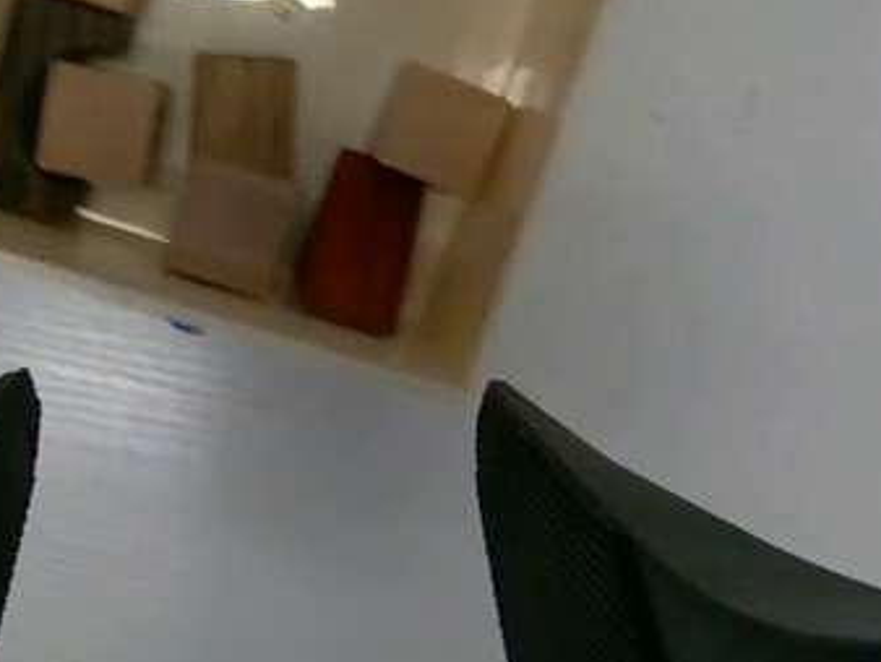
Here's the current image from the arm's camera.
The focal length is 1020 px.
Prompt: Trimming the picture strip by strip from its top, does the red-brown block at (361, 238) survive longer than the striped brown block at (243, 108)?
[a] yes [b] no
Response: [a] yes

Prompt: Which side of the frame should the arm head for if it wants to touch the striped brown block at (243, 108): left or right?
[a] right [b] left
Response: [b] left

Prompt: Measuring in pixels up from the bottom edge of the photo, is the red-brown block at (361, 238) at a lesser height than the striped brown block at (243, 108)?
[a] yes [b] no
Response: [a] yes

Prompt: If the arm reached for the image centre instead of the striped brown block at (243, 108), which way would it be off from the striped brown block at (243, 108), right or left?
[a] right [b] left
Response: [a] right

